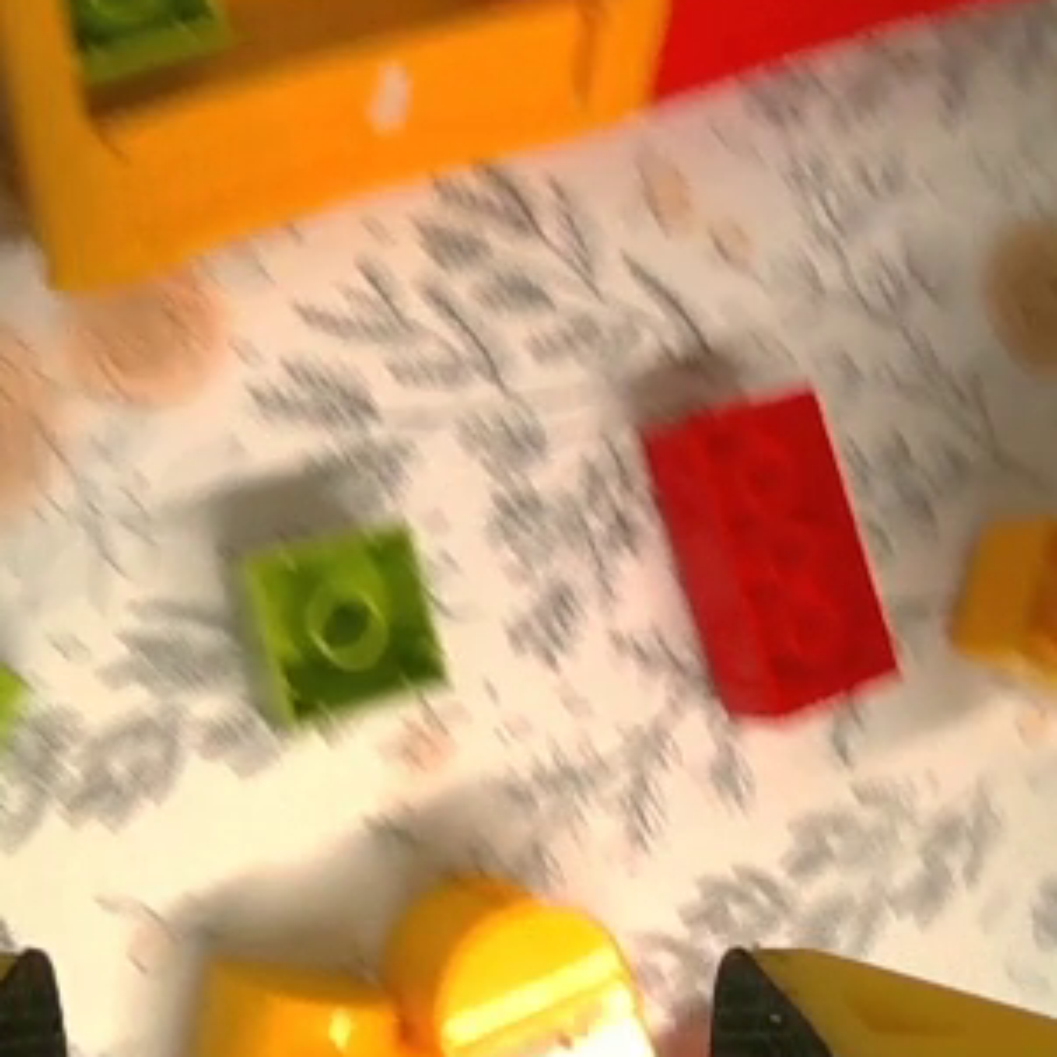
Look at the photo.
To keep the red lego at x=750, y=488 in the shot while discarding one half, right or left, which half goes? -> left
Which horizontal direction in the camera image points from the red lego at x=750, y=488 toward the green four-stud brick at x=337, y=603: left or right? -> left
